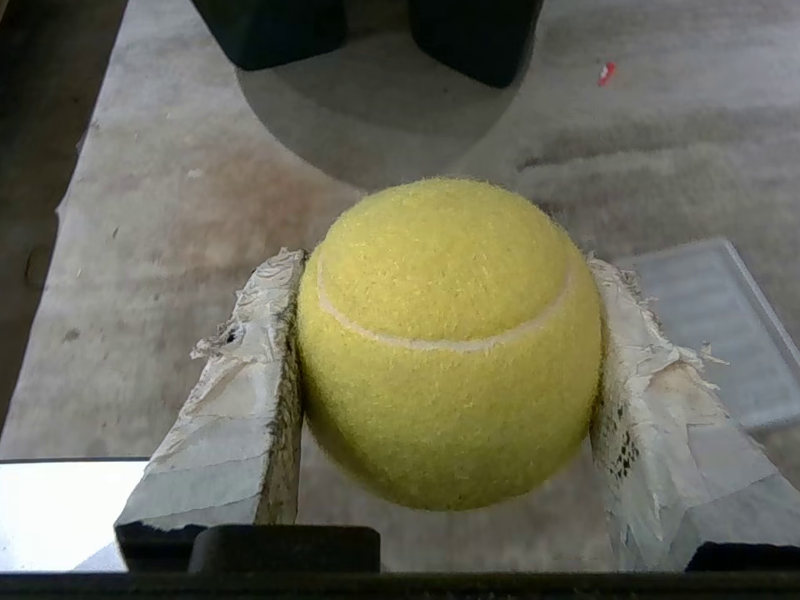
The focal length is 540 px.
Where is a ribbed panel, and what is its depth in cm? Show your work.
Position in the image: (727, 333)
Endpoints: (670, 248), (793, 424)
Size in the image = √((793 - 670)² + (424 - 248)²) = 215 px
True size ≈ 27.6 cm
Distance = focal length · true size / size in the image = 540 · 27.6 / 215 = 69.3 cm
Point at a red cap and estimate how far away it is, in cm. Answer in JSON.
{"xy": [606, 74], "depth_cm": 96.6}
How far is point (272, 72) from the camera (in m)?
1.058
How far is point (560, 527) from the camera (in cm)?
62.8
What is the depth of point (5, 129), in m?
1.055
